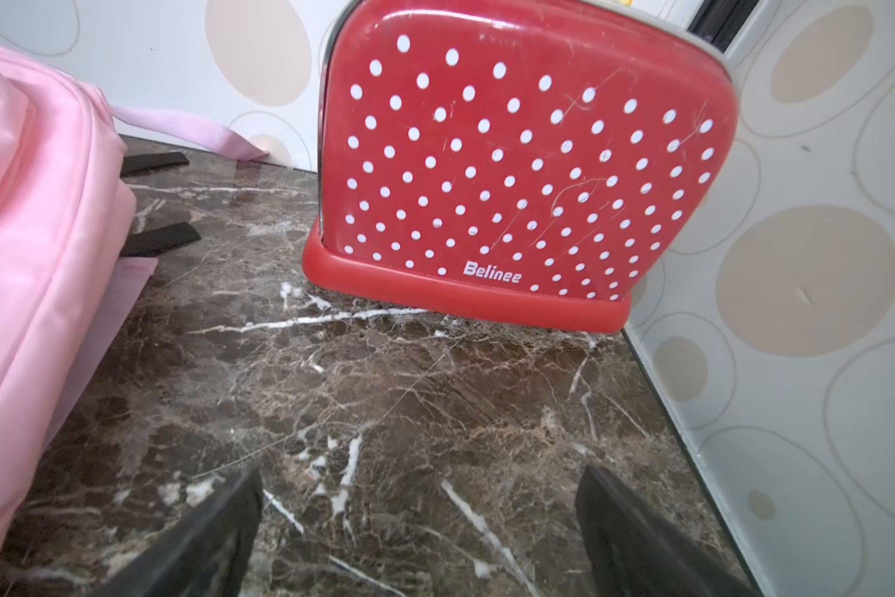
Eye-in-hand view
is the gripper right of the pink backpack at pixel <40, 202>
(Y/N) Y
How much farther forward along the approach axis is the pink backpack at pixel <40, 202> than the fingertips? About 10.4 centimetres.
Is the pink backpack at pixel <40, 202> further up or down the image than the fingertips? Up.
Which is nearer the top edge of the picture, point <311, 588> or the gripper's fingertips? The gripper's fingertips.
